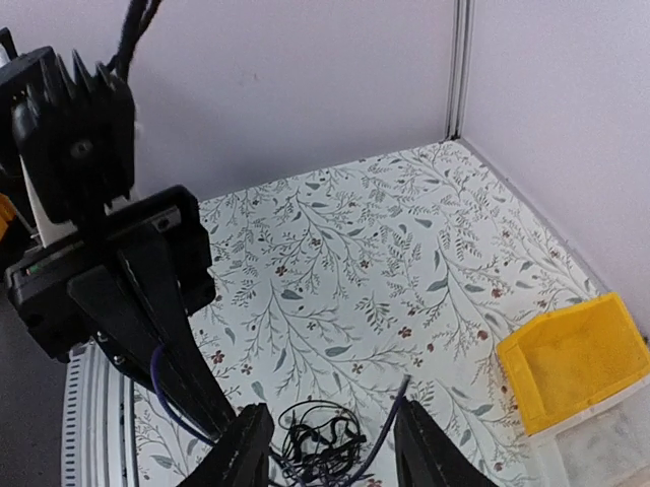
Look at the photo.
the point at (238, 164) camera distance: 709mm
closer to viewer the point at (399, 165) vs the point at (288, 446): The point at (288, 446)
the point at (112, 51) camera depth: 467mm
the point at (262, 152) camera range: 705mm
real distance the point at (515, 304) to the point at (399, 165): 366mm
direct distance the point at (238, 164)–the point at (288, 218): 202mm
